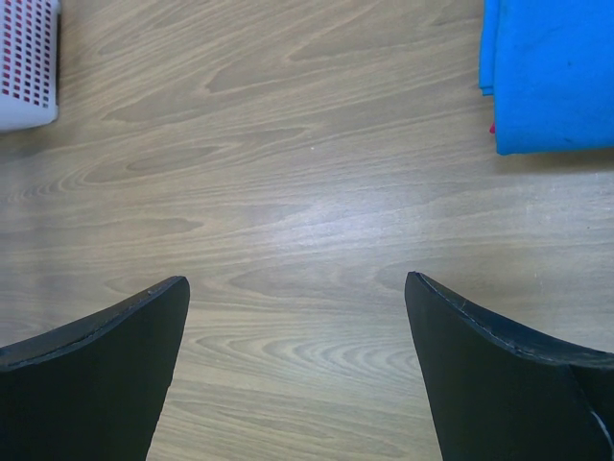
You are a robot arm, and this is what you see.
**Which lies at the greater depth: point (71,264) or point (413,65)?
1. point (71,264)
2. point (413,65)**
1.

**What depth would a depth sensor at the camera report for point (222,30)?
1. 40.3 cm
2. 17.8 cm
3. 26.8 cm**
1.

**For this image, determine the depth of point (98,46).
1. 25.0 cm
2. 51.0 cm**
2.

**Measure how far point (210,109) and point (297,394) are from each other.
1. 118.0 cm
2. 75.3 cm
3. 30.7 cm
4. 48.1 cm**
3.

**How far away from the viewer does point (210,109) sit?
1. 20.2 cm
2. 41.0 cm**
2.

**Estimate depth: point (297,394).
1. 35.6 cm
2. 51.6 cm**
1.

